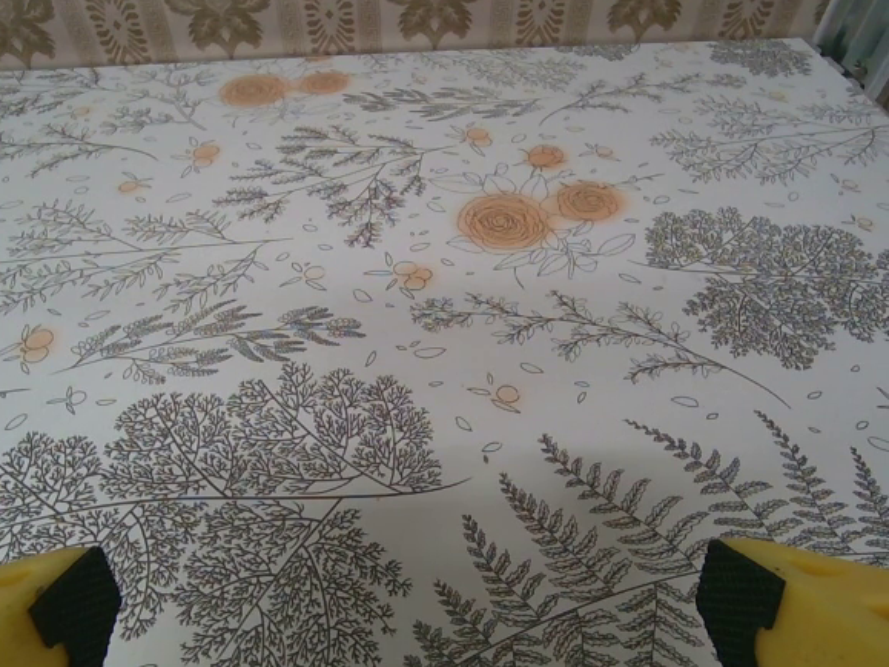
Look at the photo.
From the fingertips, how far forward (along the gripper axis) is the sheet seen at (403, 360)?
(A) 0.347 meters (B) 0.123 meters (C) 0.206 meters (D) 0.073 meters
(B)
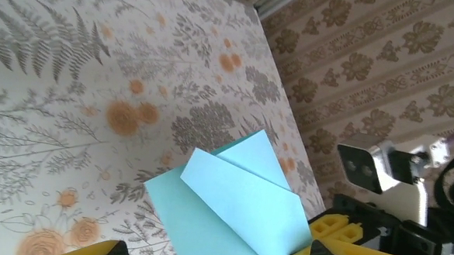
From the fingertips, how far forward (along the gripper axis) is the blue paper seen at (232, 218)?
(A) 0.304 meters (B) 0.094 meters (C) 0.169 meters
(B)
